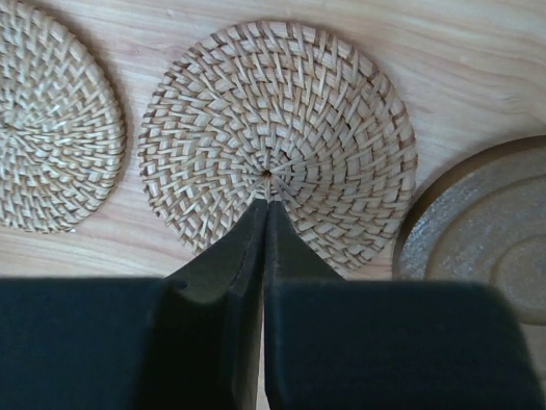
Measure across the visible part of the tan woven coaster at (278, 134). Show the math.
True size ≈ 10.4 cm
Opposite edges: (143, 121), (416, 163)
Size in the image = √((416 - 143)² + (163 - 121)²) = 276 px
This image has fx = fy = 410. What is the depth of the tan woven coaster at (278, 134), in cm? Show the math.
Distance = focal length × true size / size in the image = 410 × 10.4 / 276 = 15.4 cm
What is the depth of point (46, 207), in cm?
17.6
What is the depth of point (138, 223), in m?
0.177
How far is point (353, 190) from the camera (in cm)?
15.3
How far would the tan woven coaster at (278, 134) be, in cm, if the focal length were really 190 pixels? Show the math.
Distance = focal length × true size / size in the image = 190 × 10.4 / 276 = 7.2 cm
